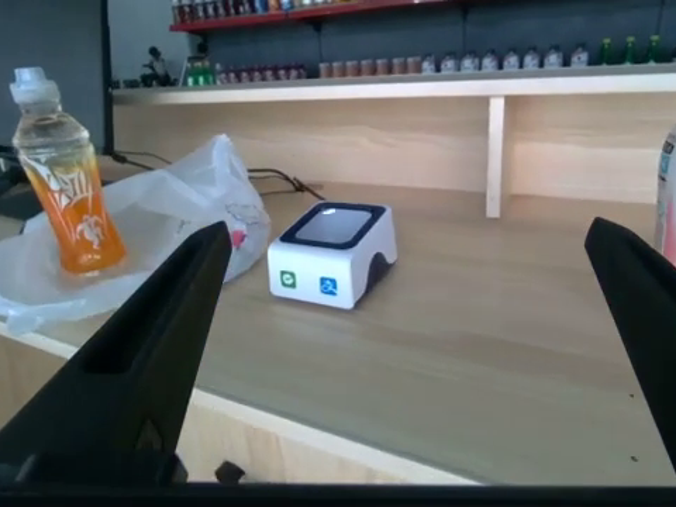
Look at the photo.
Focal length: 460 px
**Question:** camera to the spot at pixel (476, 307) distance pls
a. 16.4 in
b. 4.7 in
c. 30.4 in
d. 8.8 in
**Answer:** a

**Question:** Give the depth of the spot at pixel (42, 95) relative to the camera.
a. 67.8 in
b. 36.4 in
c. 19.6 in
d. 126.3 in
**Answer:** c

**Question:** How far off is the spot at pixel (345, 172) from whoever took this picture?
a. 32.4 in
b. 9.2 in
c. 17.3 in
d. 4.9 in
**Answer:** a

